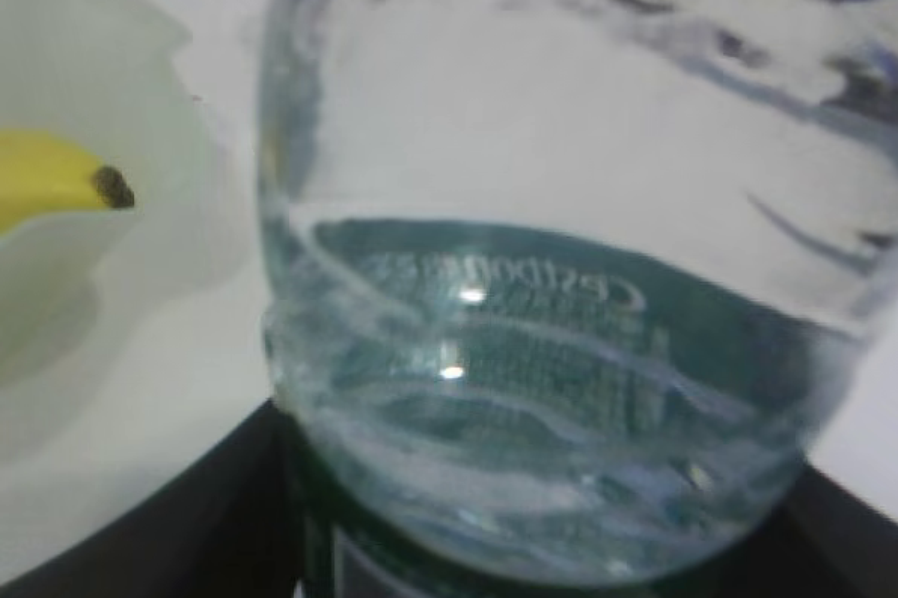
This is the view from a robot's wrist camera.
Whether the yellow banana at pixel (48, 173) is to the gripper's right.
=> no
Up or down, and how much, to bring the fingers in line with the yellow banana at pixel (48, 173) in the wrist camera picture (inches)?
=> up 1.3
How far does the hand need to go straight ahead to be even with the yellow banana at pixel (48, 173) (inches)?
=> 1.8
